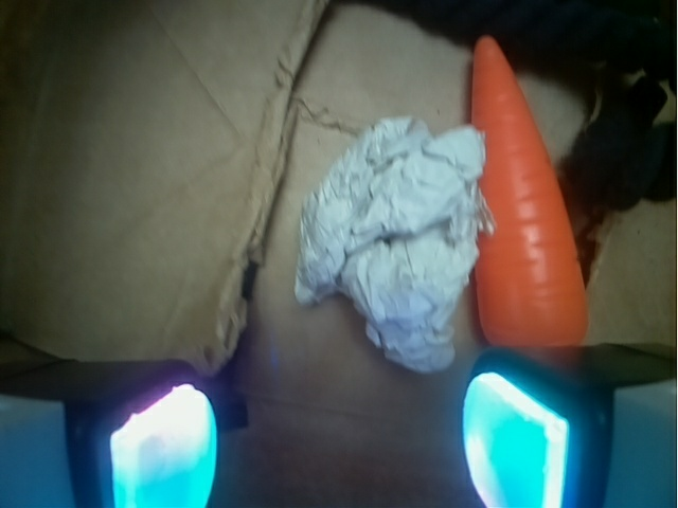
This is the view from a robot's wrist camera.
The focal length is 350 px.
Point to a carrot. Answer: x=527, y=201
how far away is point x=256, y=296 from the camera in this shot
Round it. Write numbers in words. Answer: Eleven centimetres
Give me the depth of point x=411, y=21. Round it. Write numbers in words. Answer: Twelve centimetres
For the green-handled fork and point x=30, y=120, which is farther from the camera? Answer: Can't see any green-handled fork
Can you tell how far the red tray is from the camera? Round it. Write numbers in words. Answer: No red tray visible
